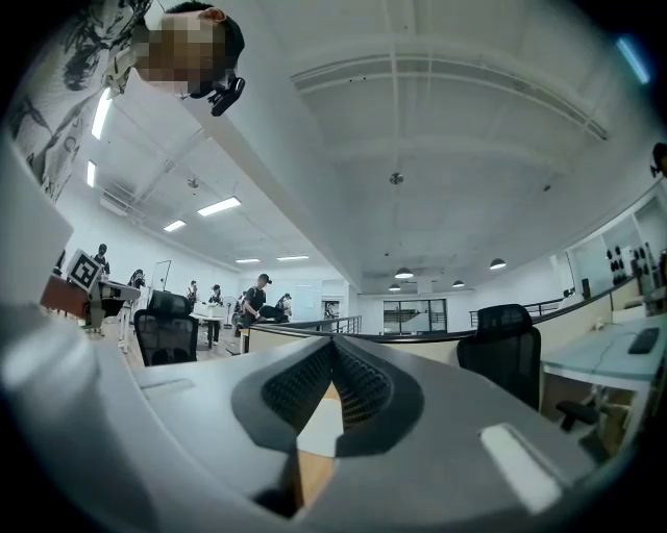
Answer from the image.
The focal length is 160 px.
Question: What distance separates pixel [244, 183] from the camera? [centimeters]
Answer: 297.3 centimeters

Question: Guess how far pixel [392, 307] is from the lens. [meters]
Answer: 6.278 meters

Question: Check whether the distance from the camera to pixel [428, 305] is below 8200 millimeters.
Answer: Yes

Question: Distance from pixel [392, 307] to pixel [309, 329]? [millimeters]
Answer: 5231 millimeters

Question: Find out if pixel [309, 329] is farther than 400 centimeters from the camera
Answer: No

